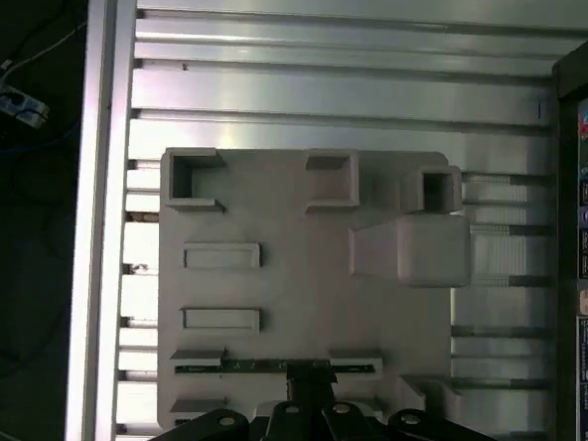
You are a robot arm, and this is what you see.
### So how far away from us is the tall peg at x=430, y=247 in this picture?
The camera is 6.1 in from the tall peg at x=430, y=247.

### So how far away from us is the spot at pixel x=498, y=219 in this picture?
The camera is 12.1 in from the spot at pixel x=498, y=219.

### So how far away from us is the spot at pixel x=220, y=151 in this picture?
The camera is 11.6 in from the spot at pixel x=220, y=151.

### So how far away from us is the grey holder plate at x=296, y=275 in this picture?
The camera is 11.4 in from the grey holder plate at x=296, y=275.

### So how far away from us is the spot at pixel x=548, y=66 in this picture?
The camera is 12.5 in from the spot at pixel x=548, y=66.

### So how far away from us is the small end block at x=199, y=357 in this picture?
The camera is 10.5 in from the small end block at x=199, y=357.

